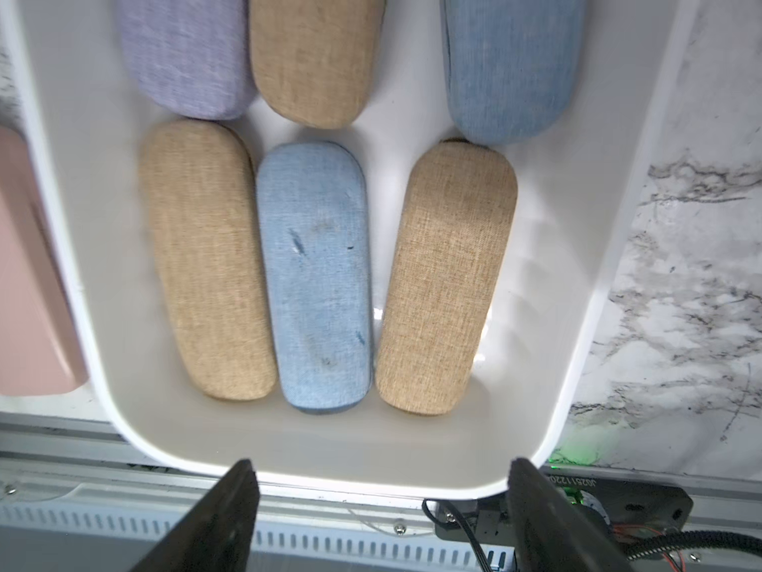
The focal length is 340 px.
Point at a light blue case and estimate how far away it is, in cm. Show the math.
Position in the image: (313, 209)
Opposite edges: (307, 142), (328, 411)
Apparent size = √((328 − 307)² + (411 − 142)²) = 270 px
True size ≈ 15.3 cm
Distance from the camera = focal length × true size ÷ apparent size = 340 × 15.3 ÷ 270 = 19.3 cm
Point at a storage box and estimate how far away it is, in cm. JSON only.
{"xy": [380, 450], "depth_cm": 20.7}
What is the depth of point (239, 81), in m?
0.167
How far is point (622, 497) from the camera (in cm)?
27.2
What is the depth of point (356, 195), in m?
0.190
